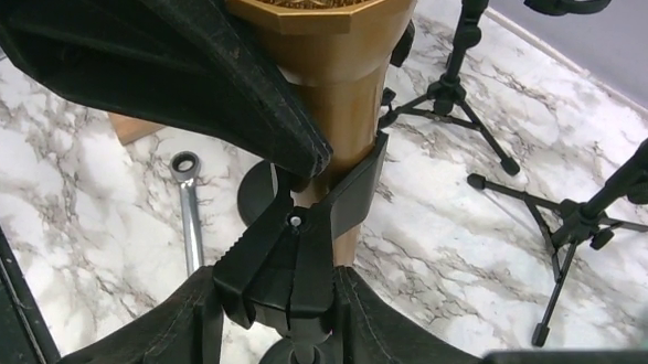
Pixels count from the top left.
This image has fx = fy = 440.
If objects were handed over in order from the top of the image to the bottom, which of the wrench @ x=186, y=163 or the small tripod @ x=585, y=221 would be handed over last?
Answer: the small tripod
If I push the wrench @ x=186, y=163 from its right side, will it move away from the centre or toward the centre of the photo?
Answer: away from the centre
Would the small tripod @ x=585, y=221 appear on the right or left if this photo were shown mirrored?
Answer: left
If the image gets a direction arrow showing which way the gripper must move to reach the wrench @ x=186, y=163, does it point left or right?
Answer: left
